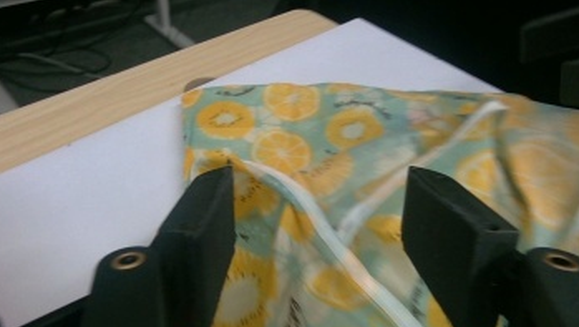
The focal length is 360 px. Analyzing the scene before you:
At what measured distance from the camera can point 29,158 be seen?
0.308 meters

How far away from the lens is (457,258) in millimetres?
74

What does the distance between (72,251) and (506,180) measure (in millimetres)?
284

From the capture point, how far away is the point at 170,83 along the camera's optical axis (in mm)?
403

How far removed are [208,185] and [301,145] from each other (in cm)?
22.0

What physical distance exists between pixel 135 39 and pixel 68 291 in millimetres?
1801

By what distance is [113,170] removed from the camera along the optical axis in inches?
11.00

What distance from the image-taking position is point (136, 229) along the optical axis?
0.811ft

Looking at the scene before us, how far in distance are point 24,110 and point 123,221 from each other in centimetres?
19.9

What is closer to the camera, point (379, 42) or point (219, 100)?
point (219, 100)

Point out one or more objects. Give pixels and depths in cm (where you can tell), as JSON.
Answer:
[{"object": "wooden strip", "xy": [77, 112], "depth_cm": 35.6}, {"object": "fabric", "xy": [325, 254]}]

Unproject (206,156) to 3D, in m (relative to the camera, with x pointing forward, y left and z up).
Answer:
(0.279, 0.064, 0.005)

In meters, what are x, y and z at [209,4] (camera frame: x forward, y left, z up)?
(2.088, 0.461, 0.919)

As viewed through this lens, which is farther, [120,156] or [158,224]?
[120,156]

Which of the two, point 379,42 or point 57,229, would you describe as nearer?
point 57,229

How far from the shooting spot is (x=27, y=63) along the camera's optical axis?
152.7 centimetres

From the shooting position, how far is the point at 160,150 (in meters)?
0.298

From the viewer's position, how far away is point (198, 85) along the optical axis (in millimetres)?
406
